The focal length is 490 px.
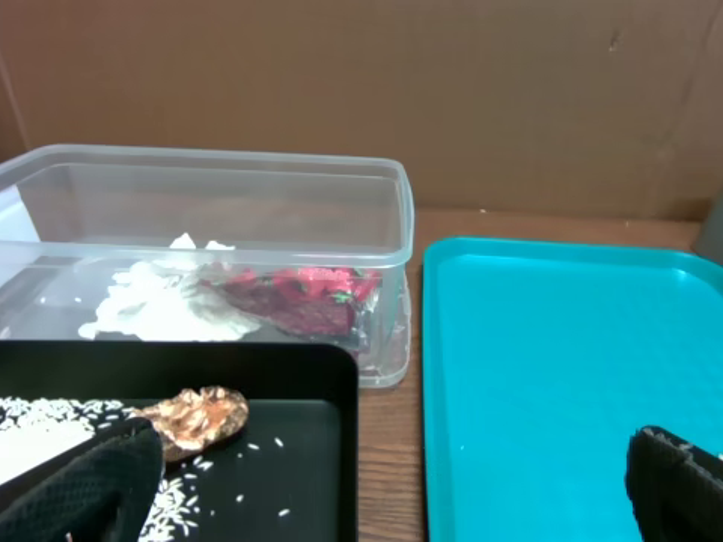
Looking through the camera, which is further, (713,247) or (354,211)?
(713,247)

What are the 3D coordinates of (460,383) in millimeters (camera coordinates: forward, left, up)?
(336, -69, -78)

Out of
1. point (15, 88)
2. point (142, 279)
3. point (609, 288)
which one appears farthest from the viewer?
point (15, 88)

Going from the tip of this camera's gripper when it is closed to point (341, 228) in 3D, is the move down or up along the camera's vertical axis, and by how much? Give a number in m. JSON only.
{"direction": "up", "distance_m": 0.075}

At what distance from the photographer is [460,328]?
389mm

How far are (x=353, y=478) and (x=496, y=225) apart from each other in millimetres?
411

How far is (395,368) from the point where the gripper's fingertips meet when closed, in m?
0.250

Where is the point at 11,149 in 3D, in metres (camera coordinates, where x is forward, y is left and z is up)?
(0.631, 0.431, 0.150)

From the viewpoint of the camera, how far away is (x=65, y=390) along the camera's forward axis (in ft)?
1.040

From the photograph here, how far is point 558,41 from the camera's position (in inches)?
19.93

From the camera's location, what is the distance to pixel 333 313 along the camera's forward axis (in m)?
0.305

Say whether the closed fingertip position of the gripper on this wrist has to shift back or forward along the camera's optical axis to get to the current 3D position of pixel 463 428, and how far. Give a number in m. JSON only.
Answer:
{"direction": "forward", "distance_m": 0.206}

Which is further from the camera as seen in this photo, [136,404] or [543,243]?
[543,243]

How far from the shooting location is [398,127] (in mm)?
570

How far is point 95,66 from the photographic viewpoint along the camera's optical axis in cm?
57.0

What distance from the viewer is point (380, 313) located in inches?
11.97

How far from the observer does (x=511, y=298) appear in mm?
427

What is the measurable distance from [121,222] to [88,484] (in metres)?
0.439

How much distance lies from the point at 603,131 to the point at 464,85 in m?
0.174

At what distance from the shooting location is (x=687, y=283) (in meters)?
0.455

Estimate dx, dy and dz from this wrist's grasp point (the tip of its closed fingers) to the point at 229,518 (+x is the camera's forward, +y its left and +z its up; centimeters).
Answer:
(15.3, 7.1, -9.0)

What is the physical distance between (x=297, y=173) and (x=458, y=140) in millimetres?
227

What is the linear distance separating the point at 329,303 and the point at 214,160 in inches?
8.18

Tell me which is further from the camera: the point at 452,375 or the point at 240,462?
the point at 452,375

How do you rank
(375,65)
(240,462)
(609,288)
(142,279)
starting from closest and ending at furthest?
1. (240,462)
2. (142,279)
3. (609,288)
4. (375,65)

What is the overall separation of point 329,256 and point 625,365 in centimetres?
23.9

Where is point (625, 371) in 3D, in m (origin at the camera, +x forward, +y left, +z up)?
(0.346, -0.195, -0.074)
